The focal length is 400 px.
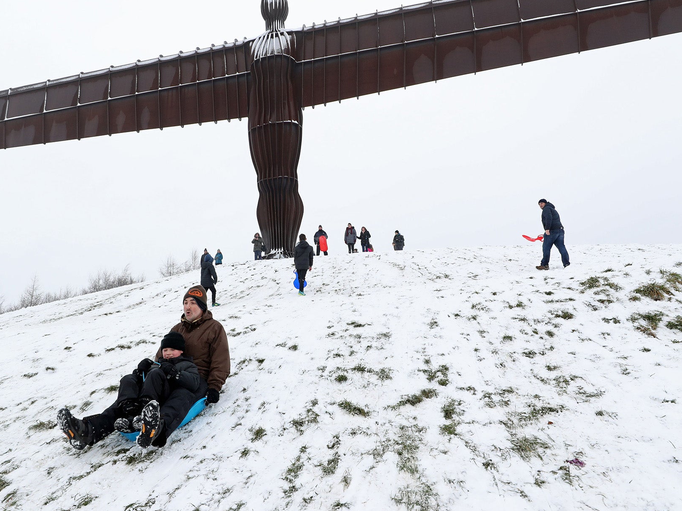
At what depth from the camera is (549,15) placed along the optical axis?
44.8 ft

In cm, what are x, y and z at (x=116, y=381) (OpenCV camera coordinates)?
(-316, 176, 572)

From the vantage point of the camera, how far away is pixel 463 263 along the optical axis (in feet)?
42.0

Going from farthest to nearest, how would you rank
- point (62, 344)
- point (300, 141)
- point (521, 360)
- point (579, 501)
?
point (300, 141)
point (62, 344)
point (521, 360)
point (579, 501)

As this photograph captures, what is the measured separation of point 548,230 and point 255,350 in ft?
25.7

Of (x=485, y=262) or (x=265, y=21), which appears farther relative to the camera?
(x=265, y=21)

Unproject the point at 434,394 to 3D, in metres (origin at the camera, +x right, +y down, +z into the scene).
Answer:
(1.08, 1.59, 4.68)

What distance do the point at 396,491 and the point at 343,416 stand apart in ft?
3.88

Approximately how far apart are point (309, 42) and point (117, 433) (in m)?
15.2

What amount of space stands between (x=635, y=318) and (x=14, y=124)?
22740 millimetres

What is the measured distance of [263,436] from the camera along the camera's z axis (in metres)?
4.21

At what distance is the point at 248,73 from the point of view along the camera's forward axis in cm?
1579

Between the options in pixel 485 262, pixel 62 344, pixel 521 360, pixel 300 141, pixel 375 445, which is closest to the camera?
pixel 375 445

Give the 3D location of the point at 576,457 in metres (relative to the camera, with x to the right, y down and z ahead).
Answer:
(2.04, 1.73, 3.55)

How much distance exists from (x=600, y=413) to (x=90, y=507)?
4.78 meters

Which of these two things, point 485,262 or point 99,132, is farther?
point 99,132

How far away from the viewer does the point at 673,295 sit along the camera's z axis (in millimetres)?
6213

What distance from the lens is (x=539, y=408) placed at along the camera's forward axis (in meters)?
4.32

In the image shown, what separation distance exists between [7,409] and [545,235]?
11.0 m

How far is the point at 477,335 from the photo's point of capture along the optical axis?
5.95m

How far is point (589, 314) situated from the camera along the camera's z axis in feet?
20.1

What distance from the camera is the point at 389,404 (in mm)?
4556

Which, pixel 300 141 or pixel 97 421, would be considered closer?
pixel 97 421
